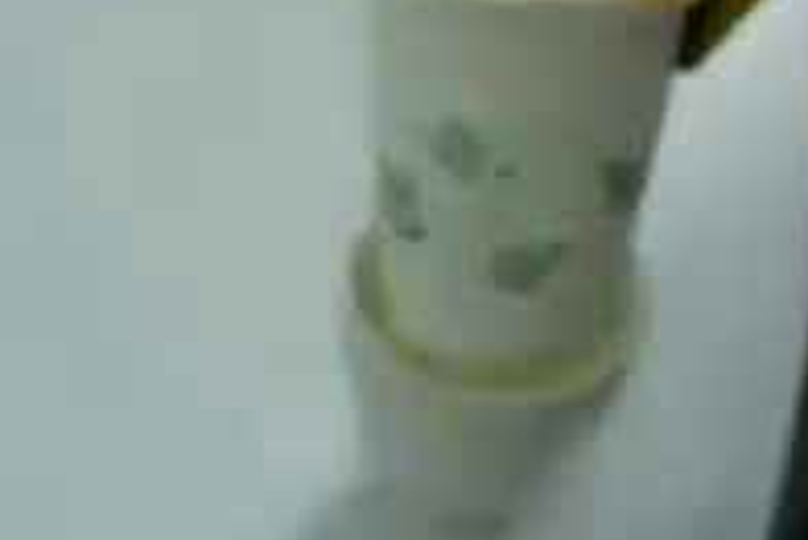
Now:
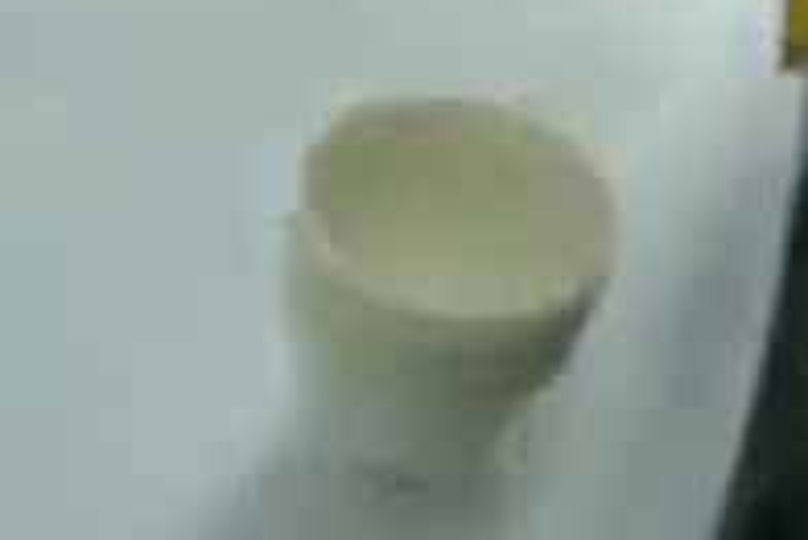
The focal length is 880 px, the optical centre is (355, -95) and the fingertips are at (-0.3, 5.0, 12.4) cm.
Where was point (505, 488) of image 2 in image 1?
[551, 505]
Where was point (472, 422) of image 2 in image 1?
[512, 438]
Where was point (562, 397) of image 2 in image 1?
[600, 406]
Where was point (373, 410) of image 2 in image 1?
[416, 439]
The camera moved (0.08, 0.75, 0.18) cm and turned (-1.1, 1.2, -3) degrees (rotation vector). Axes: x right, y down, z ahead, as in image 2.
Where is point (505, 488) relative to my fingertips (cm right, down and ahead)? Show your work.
Same point in image 1: (551, 505)
Lens distortion: too large to triangulate
Depth ≈ 22.2 cm
Right of the camera ≈ 4.6 cm
Down from the camera ≈ 17.7 cm
Offset = (right, down, depth) − fingertips = (4.6, 17.7, 22.2) − (-0.3, 5.0, 12.4) = (4.9, 12.7, 9.8) cm
Between the fingers? no
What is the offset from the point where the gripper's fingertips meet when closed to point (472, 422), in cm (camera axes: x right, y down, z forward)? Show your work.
Same point in image 1: (512, 438)
Lens distortion: too large to triangulate
Depth ≈ 18.0 cm
Right of the camera ≈ 2.7 cm
Down from the camera ≈ 12.2 cm
Offset = (right, down, depth) − fingertips = (2.7, 12.2, 18.0) − (-0.3, 5.0, 12.4) = (3.0, 7.2, 5.6) cm
Between the fingers? no
